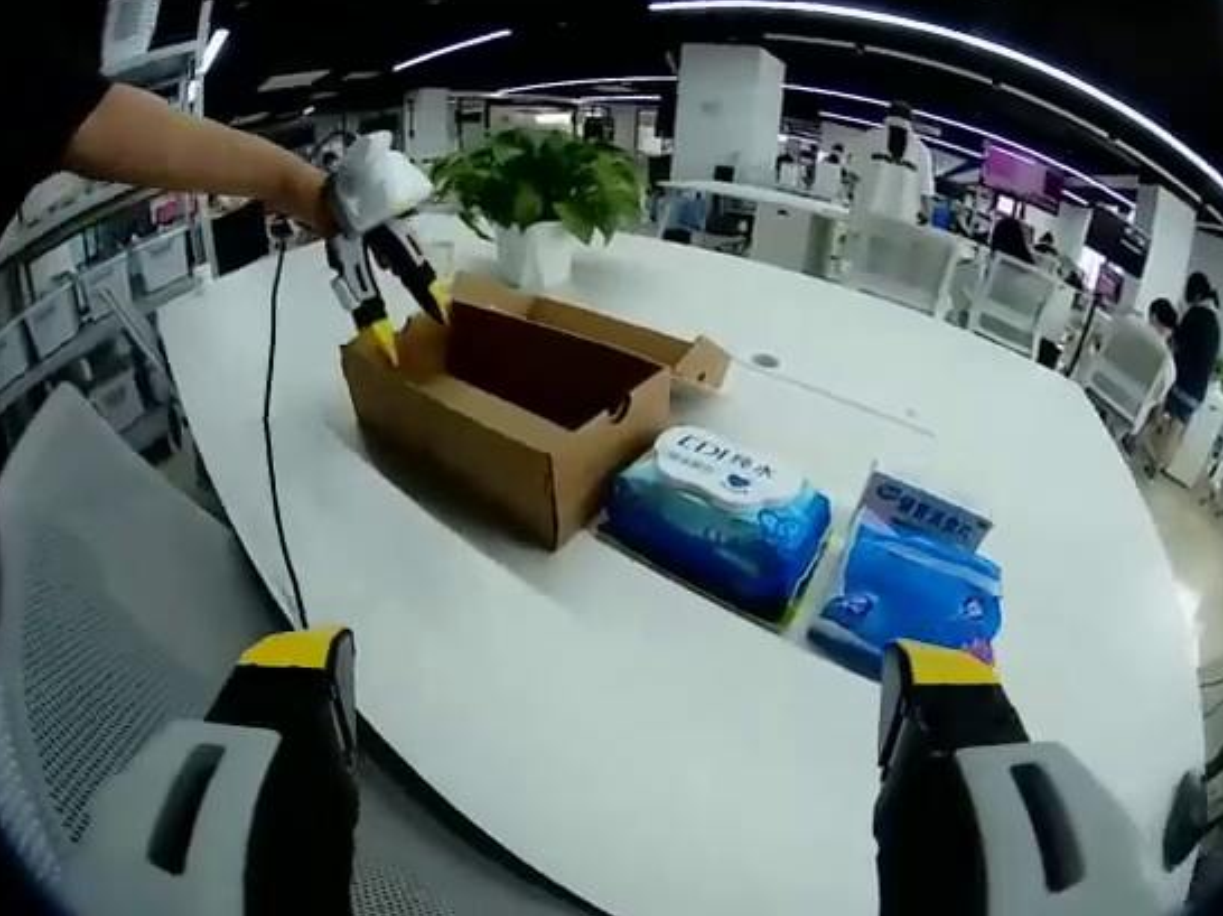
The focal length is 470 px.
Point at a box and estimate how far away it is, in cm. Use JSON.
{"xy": [531, 397], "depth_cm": 48.8}
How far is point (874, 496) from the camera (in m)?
0.33
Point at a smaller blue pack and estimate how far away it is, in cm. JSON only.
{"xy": [711, 509], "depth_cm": 29.4}
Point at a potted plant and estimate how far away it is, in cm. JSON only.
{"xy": [549, 189], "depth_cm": 70.8}
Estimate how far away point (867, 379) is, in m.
0.60
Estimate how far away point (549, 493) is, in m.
0.30
